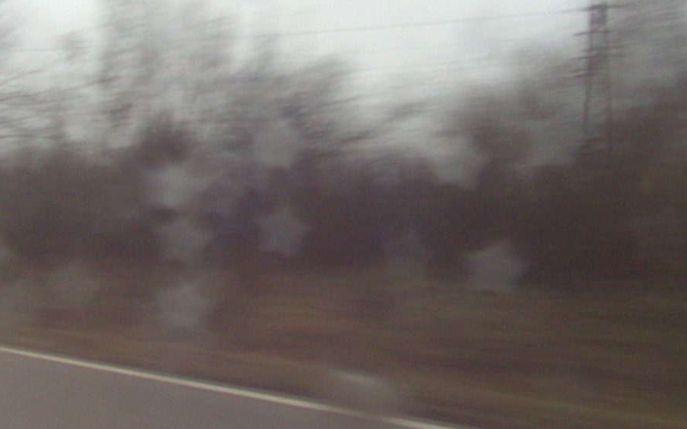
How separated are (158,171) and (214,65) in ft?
7.10

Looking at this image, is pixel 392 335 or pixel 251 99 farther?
pixel 251 99

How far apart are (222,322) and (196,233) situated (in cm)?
302

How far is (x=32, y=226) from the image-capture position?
15311 mm

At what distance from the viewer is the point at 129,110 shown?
14.7 m

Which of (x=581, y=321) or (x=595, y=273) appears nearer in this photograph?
(x=581, y=321)

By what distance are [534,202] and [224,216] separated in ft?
17.2

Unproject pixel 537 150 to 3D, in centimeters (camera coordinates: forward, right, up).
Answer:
(1063, 251, 82)

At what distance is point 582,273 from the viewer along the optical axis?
9263 millimetres

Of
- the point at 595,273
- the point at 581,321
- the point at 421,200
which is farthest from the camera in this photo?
the point at 421,200

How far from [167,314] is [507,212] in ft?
16.6

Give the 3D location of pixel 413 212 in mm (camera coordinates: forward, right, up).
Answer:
(11625, 991, 32)

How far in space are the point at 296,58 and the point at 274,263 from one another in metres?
6.03

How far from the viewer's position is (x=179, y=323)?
10899 mm

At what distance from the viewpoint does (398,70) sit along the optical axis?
585 inches

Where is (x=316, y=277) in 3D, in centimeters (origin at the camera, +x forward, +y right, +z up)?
(1113, -41, -89)

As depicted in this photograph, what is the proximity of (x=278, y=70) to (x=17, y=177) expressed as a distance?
6.11 m

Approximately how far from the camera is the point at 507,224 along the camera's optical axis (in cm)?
1020

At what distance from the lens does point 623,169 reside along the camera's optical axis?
9.38 metres

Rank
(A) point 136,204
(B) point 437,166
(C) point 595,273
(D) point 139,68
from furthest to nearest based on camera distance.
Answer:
(D) point 139,68
(A) point 136,204
(B) point 437,166
(C) point 595,273

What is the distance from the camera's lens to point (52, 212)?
14.9 metres

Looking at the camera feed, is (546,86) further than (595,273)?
Yes

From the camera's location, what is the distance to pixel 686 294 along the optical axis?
27.9 feet
